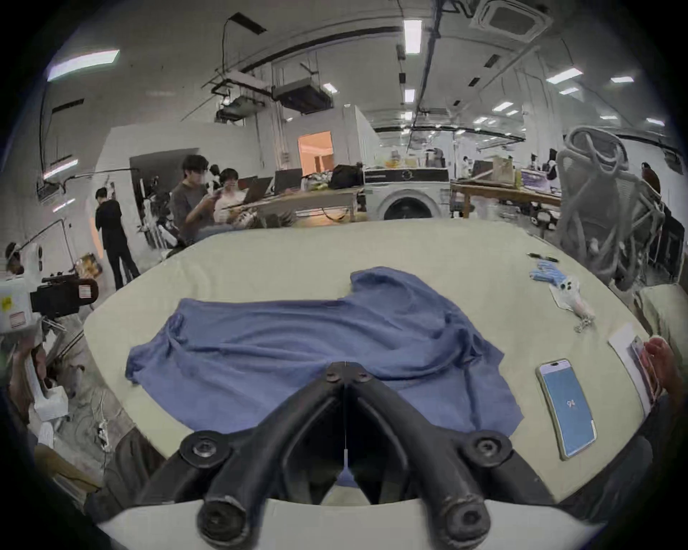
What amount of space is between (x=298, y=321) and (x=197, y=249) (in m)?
1.04

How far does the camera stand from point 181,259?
851 mm

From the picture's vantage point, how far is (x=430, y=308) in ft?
1.11

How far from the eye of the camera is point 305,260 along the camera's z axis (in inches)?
24.93

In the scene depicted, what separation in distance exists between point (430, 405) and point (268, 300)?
0.38 m

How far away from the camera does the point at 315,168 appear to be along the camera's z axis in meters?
5.96

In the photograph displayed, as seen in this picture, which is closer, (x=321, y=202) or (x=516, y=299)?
(x=516, y=299)

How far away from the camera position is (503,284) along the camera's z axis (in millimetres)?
383

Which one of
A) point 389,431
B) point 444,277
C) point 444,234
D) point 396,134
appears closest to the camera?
point 389,431

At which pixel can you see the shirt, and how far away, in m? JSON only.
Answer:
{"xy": [296, 347], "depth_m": 0.307}

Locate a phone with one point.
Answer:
(567, 406)

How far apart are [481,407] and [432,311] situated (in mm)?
187

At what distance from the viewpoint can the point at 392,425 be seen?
0.06 metres

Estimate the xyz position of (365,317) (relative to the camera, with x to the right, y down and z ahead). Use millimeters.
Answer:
(38, 74, 349)

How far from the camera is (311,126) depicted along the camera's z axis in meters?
5.17

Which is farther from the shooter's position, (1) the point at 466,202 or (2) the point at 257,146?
(2) the point at 257,146

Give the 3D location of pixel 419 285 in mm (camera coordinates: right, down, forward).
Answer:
(151, 20, 391)

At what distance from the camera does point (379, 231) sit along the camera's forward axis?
0.86 m

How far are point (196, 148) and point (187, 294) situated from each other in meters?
5.30
